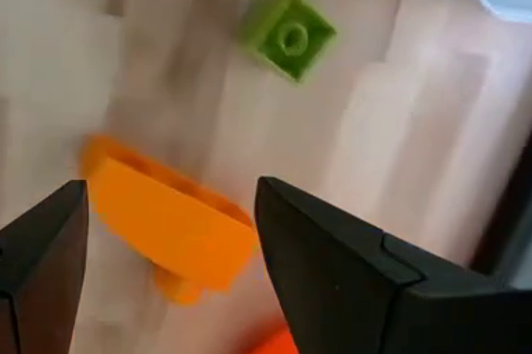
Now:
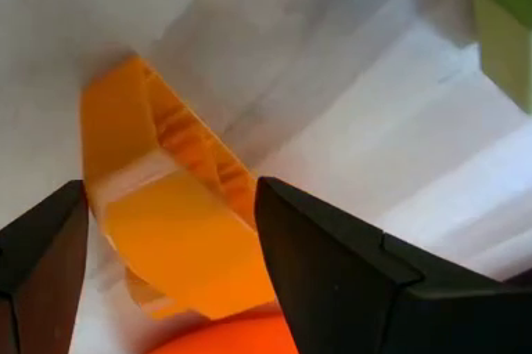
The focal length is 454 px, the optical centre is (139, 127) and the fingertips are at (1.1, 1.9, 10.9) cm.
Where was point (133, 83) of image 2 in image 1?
[98, 148]
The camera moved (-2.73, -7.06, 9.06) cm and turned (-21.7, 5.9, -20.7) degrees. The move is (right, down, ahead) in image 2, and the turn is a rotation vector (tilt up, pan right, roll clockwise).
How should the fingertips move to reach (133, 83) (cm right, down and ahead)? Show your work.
Match in image 1: (98, 148)
Lens distortion: small
Corrected for the turn = (98, 148) rotated by (21.7, -5.9, 20.7) degrees = (74, -54)
Shift in y = -54 − 83 = -137 px
Pixels from centre = -54 − 127 = -181 px
Depth = (focal length × move down − pixels from centre × move ahead) ÷ shift = (454 × (-7.06) − (-181) × 9.06) ÷ (-137) = (-3205.24 − (-1639.86)) ÷ (-137) = -1565.38 ÷ (-137) = 11.4 cm
Right of the camera = (x − centre x) × depth ÷ focal length = (133 − 139) × 11.4 ÷ 454 = -0.2 cm
Down from the camera = (y − centre y) × depth ÷ focal length = (83 − 127) × 11.4 ÷ 454 = -1.1 cm
Offset = (right, down, depth) − fingertips = (-0.2, -1.1, 11.4) − (1.1, 1.9, 10.9) = (-1.3, -3.0, 0.5) cm
Between the fingers? no
